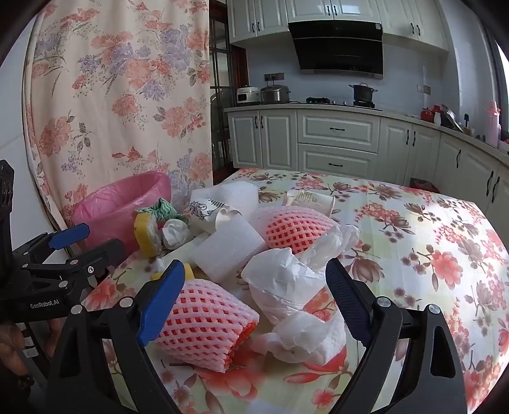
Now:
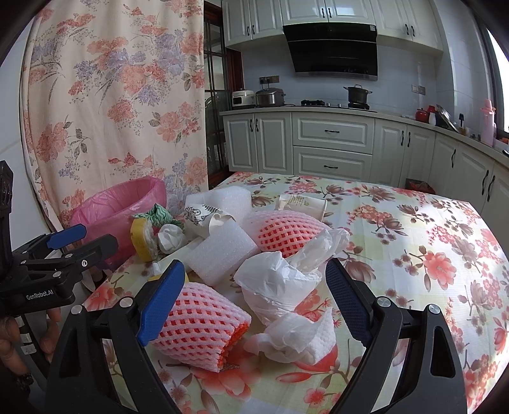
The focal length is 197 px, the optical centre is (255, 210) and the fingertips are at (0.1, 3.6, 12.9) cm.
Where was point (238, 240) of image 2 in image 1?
[245, 237]
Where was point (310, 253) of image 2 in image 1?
[320, 249]
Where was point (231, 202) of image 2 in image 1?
[238, 197]
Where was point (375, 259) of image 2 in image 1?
[383, 257]
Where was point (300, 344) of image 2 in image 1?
[311, 344]
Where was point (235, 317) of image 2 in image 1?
[243, 315]
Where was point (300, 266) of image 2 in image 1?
[310, 263]
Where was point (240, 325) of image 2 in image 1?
[248, 324]
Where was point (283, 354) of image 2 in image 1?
[292, 354]
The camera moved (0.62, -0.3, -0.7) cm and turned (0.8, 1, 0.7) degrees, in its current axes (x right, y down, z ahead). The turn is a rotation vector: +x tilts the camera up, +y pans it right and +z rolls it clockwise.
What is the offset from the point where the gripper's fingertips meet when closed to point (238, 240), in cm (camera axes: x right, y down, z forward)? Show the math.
Match in image 1: (245, 237)
Lens distortion: small
With the camera's turn undone = (245, 237) rotated by (-0.8, -1, -0.7) degrees = (242, 240)
Parallax in x = 242 − 238 = 4 px, too small to triangulate
Depth ≈ 24.3 cm
Right of the camera = (x − centre x) × depth ÷ focal length = (238 − 255) × 24.3 ÷ 197 = -2.1 cm
Down from the camera = (y − centre y) × depth ÷ focal length = (240 − 210) × 24.3 ÷ 197 = 3.7 cm
Offset = (right, down, depth) − fingertips = (-2.1, 3.7, 24.3) − (0.1, 3.6, 12.9) = (-2.2, 0.1, 11.4) cm
Between the fingers? no
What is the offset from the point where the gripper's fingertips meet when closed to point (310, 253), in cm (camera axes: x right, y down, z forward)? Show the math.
Match in image 1: (320, 249)
Lens distortion: small
With the camera's turn undone = (320, 249) rotated by (-0.8, -1, -0.7) degrees = (317, 251)
Parallax in x = 317 − 310 = 7 px, too small to triangulate
Depth ≈ 20.1 cm
Right of the camera ≈ 5.8 cm
Down from the camera ≈ 4.5 cm
Offset = (right, down, depth) − fingertips = (5.8, 4.5, 20.1) − (0.1, 3.6, 12.9) = (5.7, 0.9, 7.2) cm
Between the fingers? no
